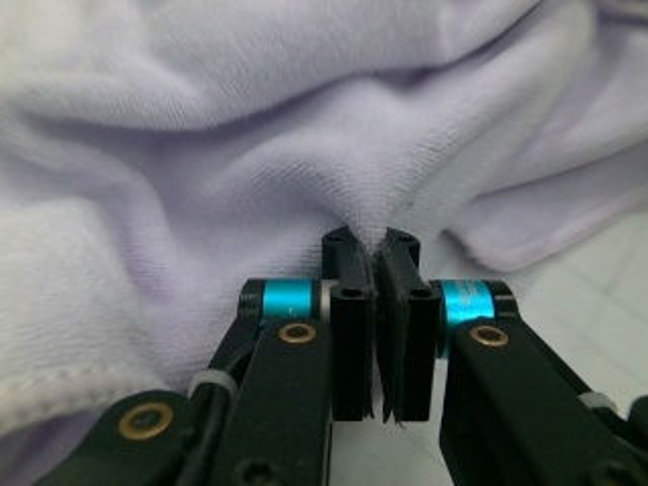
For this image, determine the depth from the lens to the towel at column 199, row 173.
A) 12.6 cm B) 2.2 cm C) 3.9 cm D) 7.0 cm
A) 12.6 cm
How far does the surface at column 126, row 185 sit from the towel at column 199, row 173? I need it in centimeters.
2.0 cm
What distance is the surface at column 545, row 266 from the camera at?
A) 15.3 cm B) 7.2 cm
A) 15.3 cm
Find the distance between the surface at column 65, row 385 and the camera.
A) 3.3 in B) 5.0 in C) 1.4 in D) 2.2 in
A) 3.3 in
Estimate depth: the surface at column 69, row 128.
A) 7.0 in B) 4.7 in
B) 4.7 in
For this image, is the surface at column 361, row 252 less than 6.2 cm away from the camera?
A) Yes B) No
B) No
